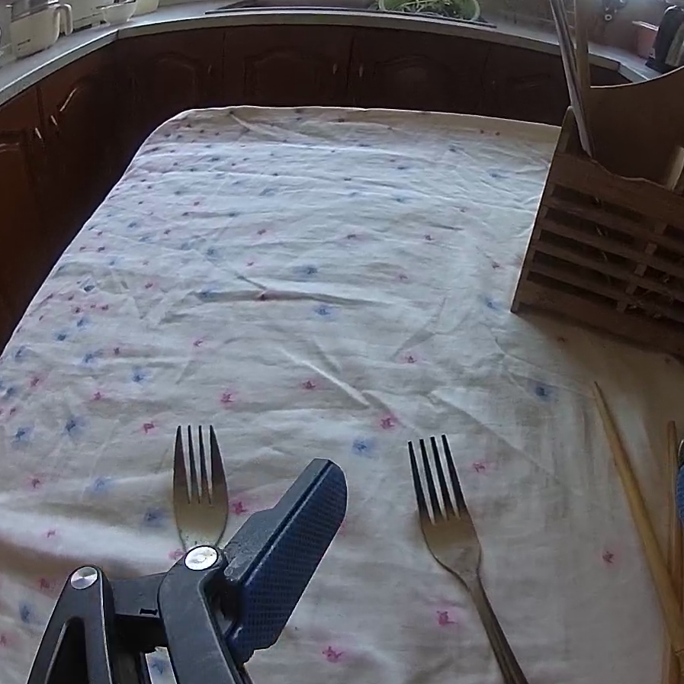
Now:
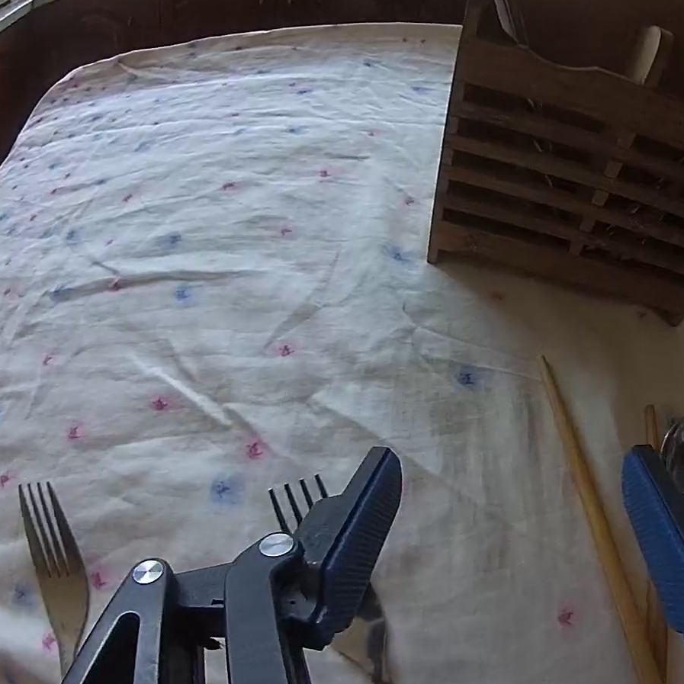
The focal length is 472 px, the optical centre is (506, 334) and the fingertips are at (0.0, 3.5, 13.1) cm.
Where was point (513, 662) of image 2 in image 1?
[570, 586]
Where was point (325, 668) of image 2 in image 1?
[431, 577]
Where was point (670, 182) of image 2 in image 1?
out of view
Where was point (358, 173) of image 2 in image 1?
[454, 240]
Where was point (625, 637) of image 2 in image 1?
[652, 576]
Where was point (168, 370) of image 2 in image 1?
[315, 363]
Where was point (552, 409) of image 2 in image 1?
[601, 417]
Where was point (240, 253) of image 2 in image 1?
[367, 288]
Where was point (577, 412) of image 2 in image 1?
[619, 421]
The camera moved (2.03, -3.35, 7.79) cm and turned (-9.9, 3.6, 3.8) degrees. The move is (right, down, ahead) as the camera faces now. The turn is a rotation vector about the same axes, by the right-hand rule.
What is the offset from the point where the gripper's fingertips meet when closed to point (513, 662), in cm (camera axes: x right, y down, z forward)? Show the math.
Same point in image 1: (570, 586)
Lens distortion: too large to triangulate
Depth: about 13.1 cm
Right of the camera: about 0.2 cm
Down from the camera: about 11.0 cm
Offset = (right, down, depth) - fingertips = (0.2, 11.0, 13.1) - (0.0, 3.5, 13.1) = (0.2, 7.5, 0.0) cm
If I closed now, would that point be between the fingertips? no
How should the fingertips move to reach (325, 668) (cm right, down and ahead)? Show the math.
Same point in image 1: (431, 577)
Lens distortion: too large to triangulate
Depth: about 11.5 cm
Right of the camera: about -5.8 cm
Down from the camera: about 10.7 cm
Offset = (right, down, depth) - fingertips = (-5.8, 10.7, 11.5) - (0.0, 3.5, 13.1) = (-5.8, 7.2, -1.6) cm
If I closed now, would that point be between the fingertips? no
